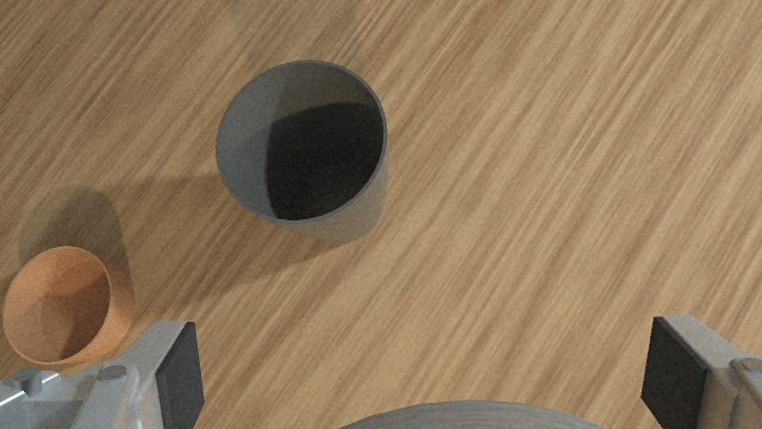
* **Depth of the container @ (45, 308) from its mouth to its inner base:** 0.03 m
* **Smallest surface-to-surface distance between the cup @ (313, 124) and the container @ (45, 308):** 0.11 m
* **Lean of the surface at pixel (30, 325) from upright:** 6 degrees
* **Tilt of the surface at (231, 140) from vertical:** 5 degrees
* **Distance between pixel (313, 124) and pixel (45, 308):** 0.21 m
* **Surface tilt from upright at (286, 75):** 4 degrees
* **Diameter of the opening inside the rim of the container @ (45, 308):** 0.07 m
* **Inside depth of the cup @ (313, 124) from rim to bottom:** 0.09 m
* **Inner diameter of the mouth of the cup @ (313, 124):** 0.08 m
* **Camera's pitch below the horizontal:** 72 degrees
